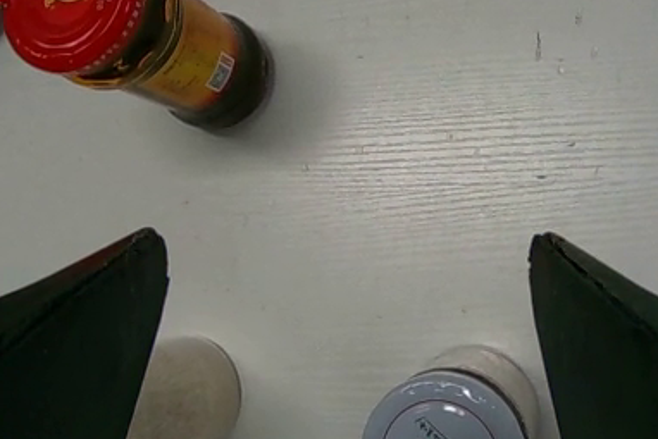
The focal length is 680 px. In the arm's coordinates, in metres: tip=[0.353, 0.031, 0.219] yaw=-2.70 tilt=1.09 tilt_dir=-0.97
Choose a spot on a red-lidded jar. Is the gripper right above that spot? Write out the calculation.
Red-lidded jar: pixel (97, 14)
Spot straight below the gripper: (477, 274)
Offset right in the picture ~ -0.128 m
Offset up in the picture ~ 0.096 m
Picture right, in the arm's axes = (cos(yaw), sin(yaw)) = (cos(-2.70), sin(-2.70)) = (-0.904, -0.427)
Picture up, in the arm's axes = (-sin(yaw), cos(yaw)) = (0.427, -0.904)
Move = offset right * picture right + offset up * picture up = -0.128 * (-0.904, -0.427) + 0.096 * (0.427, -0.904) = (0.157, -0.032) m
Target = tip + move = (0.353, 0.031) + (0.157, -0.032) = (0.510, -0.001) m
Distance to move = sqrt(0.157**2 + (-0.032)**2) = 0.160 m
Lined up (within 0.02 m)? 0.160 >= 0.02, so no
